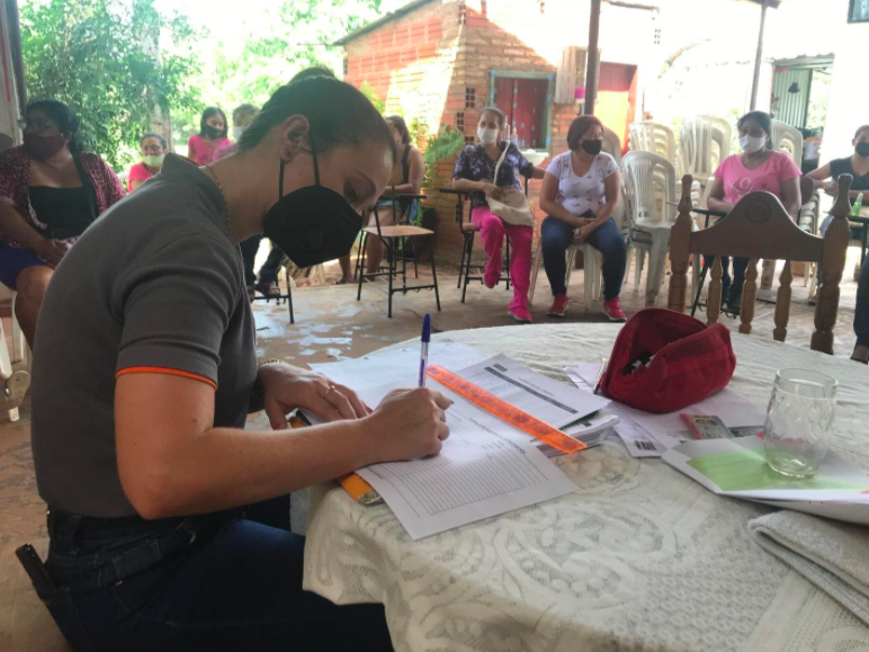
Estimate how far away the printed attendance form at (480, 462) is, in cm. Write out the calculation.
Opposite edges: (401, 525), (525, 439)
Physical size: about 18.8 cm
Apparent size = sqrt((525 - 401)^2 + (525 - 439)^2) = 151 px
Focal length: about 650 px
Distance = focal length * physical size / apparent size = 650 * 18.8 / 151 = 80.9 cm
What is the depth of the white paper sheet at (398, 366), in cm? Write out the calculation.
Opposite edges: (309, 365), (487, 356)
Physical size: about 34.1 cm
Apparent size = sqrt((487 - 309)^2 + (365 - 356)^2) = 178 px
Distance = focal length * physical size / apparent size = 650 * 34.1 / 178 = 124.5 cm
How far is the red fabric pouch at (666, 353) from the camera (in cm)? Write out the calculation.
Opposite edges: (605, 365), (735, 365)
Physical size: about 21.8 cm
Apparent size = 735 - 605 = 130 px
Distance = focal length * physical size / apparent size = 650 * 21.8 / 130 = 109.0 cm
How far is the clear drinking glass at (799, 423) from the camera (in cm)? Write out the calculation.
Opposite edges: (808, 369), (788, 476)
Physical size: about 14.2 cm
Apparent size = sqrt((808 - 788)^2 + (476 - 369)^2) = 109 px
Distance = focal length * physical size / apparent size = 650 * 14.2 / 109 = 84.7 cm
